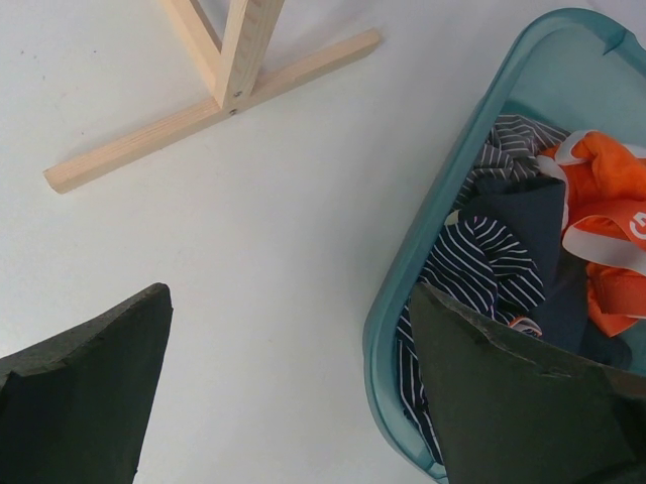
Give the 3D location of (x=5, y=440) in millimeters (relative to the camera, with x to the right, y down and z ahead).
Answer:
(-46, 29, 60)

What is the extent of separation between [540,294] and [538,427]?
245mm

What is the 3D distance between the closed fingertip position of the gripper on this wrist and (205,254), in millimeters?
183

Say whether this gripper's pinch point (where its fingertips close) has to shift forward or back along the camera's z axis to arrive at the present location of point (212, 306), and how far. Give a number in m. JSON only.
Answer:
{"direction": "forward", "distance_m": 0.164}

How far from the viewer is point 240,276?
12.68 inches

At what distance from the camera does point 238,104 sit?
0.315m

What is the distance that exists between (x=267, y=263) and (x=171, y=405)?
12.2 centimetres

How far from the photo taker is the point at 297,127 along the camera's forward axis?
13.69 inches

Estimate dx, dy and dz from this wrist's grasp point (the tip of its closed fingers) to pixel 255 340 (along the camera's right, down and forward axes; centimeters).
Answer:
(-3.9, 5.6, 17.2)

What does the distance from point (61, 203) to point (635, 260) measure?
0.410 meters

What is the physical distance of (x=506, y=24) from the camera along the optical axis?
0.428 m

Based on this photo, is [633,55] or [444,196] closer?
[444,196]

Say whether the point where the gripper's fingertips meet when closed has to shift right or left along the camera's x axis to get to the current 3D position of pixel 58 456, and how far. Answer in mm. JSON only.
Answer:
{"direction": "left", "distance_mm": 36}

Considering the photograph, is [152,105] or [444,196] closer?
[444,196]

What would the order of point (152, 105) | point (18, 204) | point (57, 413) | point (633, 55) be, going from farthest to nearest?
point (633, 55), point (152, 105), point (18, 204), point (57, 413)

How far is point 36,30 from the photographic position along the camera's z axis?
29.2 cm

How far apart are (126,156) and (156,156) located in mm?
24

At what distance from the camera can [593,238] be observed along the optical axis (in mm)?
350

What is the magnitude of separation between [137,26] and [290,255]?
0.207 meters

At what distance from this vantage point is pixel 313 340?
1.100 ft

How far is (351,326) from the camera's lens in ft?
1.137

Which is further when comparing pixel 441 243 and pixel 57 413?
pixel 441 243

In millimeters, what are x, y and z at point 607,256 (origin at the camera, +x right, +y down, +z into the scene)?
(218, 11, 346)

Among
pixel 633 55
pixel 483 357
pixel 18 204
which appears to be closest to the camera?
pixel 483 357

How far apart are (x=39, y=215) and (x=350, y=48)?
0.869ft

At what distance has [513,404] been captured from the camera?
8.3 centimetres

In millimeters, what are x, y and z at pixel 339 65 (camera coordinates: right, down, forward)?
(13, -146, 358)
